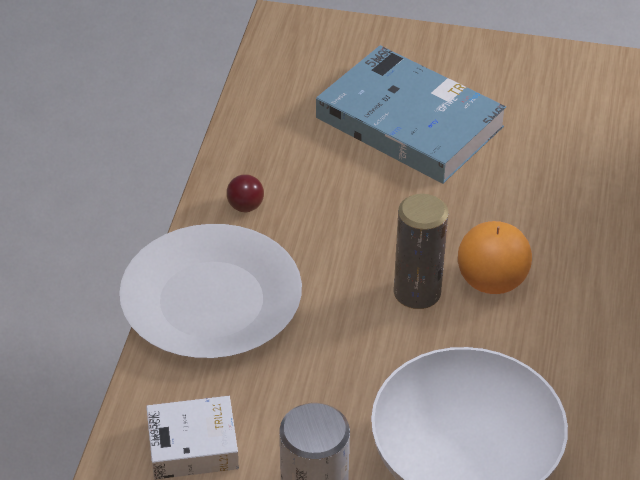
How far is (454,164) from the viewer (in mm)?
1867

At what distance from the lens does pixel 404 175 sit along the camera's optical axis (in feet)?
6.139

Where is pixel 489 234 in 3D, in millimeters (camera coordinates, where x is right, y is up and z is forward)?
(185, 6, 1696)

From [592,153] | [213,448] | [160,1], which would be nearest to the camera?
[213,448]

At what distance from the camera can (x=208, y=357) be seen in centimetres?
164.1

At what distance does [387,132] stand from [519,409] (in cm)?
43.5

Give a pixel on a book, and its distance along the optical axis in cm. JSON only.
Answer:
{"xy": [410, 113], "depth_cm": 190.1}

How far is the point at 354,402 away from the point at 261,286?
0.625 feet

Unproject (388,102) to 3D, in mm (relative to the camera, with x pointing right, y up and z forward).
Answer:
(85, 170, 1915)

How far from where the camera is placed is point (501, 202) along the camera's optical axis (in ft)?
6.035

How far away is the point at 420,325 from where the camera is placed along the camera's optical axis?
1.703 metres

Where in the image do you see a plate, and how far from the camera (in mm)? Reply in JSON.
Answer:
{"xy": [210, 290], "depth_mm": 1732}

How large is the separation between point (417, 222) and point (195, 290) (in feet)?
0.900

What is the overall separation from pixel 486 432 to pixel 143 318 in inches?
15.42

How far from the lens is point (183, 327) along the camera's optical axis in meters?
1.694

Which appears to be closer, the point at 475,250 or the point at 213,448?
the point at 213,448

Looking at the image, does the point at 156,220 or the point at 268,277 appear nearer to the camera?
the point at 268,277

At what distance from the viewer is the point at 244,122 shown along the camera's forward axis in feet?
6.356

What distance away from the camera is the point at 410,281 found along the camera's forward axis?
5.529ft
